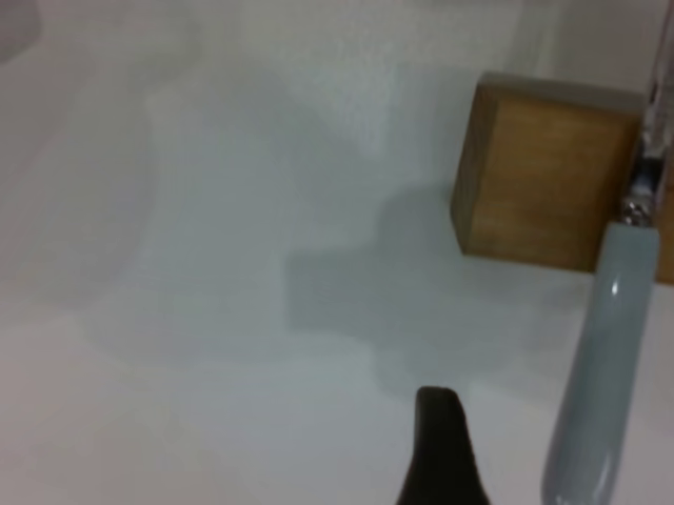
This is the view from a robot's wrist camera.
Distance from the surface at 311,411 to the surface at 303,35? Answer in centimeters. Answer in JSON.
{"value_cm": 10.7}

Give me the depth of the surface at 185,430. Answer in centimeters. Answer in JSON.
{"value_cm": 19.9}

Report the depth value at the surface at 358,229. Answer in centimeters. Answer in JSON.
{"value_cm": 17.3}

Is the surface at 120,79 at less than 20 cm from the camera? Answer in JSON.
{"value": true}

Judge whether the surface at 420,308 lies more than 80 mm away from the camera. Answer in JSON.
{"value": true}

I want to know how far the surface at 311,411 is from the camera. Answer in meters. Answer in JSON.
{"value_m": 0.192}

